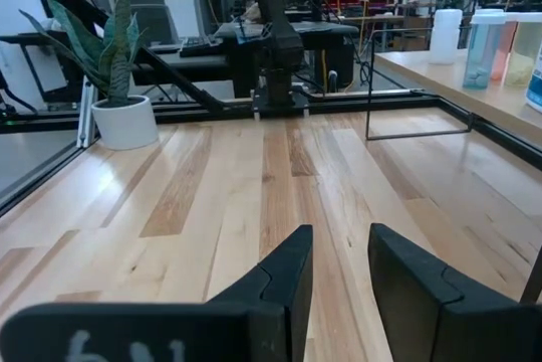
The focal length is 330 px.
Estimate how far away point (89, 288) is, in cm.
29.9
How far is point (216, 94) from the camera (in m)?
0.99
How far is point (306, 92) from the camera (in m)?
0.79
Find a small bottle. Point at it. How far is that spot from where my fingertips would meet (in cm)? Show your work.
Where the fingertips would meet: pixel (341, 239), depth ≈ 10.9 cm
Small bottle: pixel (486, 23), depth ≈ 28.2 cm
Forward = object depth - fingertip depth = 28.2 - 10.9 = 17.3 cm
Right of the fingertips ≈ 14.3 cm
Down from the fingertips ≈ -15.8 cm
Straight-line distance = sqrt(forward^2 + right^2 + down^2) = sqrt(17.3^2 + 14.3^2 + (-15.8)^2) = 27.4 cm
